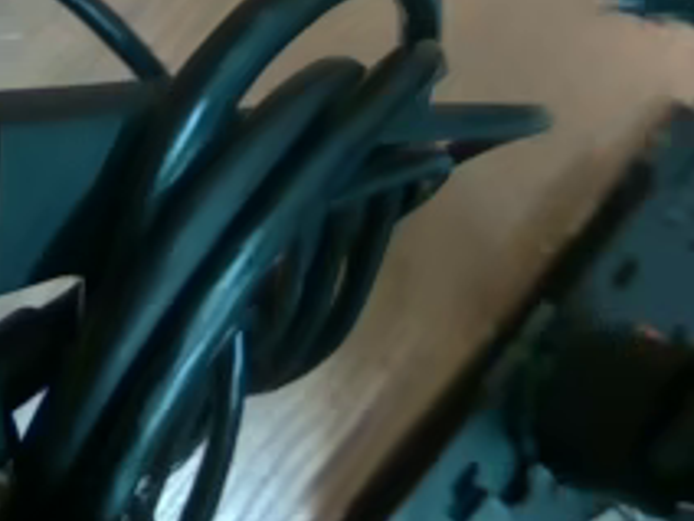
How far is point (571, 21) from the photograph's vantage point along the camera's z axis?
19.34 inches

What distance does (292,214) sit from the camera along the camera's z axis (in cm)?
8.3

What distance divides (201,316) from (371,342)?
36.6 centimetres

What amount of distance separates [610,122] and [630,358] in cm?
13.9

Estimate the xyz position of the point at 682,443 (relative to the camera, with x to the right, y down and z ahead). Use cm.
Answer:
(9.6, 5.3, 35.8)

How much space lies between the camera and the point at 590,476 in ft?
1.341

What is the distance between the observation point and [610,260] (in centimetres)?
48.2

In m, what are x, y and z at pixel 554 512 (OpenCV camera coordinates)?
(0.076, 0.097, 0.458)

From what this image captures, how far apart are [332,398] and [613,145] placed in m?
0.177

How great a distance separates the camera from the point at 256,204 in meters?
0.083

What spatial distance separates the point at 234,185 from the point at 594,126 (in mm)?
440

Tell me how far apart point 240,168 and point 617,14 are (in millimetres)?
455

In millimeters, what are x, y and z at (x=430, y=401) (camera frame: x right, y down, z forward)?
(31, 56, 461)

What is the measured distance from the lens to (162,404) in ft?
0.251

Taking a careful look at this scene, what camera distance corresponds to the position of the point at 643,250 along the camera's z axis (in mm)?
492

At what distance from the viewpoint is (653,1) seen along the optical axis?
0.571 ft

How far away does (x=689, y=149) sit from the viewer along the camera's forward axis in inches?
20.06
